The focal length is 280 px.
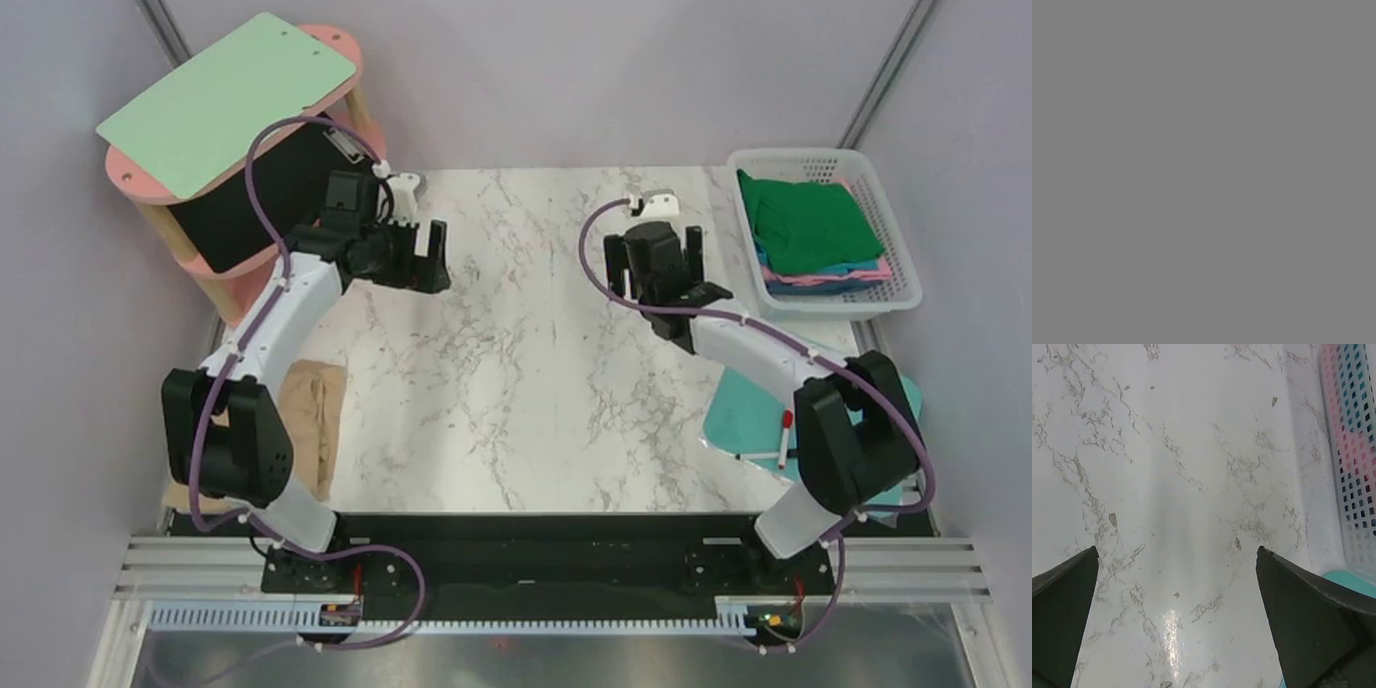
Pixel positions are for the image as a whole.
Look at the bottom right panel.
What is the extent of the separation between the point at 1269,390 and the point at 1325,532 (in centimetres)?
17.6

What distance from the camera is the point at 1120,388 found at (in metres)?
0.29

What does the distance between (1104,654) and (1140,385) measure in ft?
0.89

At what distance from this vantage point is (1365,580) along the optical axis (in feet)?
1.05

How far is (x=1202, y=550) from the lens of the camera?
0.28m

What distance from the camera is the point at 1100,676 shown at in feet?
0.79

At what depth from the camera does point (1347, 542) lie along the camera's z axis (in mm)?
313

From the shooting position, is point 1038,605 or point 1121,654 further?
point 1121,654

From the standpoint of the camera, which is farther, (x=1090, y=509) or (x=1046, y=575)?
(x=1090, y=509)

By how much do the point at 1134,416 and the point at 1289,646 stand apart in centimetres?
26.0

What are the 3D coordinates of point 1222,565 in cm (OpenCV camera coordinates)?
(1.8, 5.0, 28.5)

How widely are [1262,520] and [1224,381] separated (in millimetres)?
165

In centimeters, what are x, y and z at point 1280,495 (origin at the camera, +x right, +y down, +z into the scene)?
(8.3, -2.2, 31.5)

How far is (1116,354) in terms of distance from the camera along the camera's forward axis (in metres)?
0.30

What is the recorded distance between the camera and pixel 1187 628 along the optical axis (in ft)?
0.87

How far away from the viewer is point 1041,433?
262 mm

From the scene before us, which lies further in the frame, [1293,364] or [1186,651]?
[1293,364]
